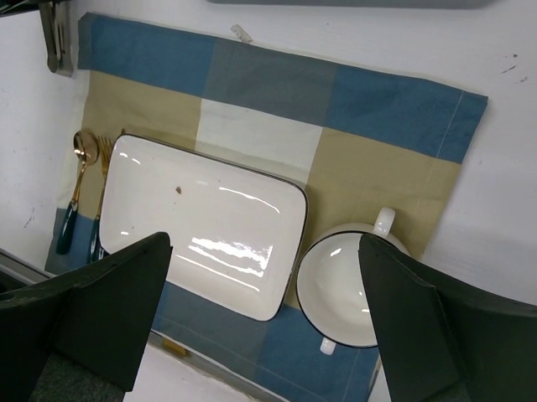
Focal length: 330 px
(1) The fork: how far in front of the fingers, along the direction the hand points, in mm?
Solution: 237 mm
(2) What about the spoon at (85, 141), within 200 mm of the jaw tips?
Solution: nope
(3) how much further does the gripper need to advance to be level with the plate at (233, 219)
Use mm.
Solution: 135 mm
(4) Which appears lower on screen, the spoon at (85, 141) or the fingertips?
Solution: the fingertips
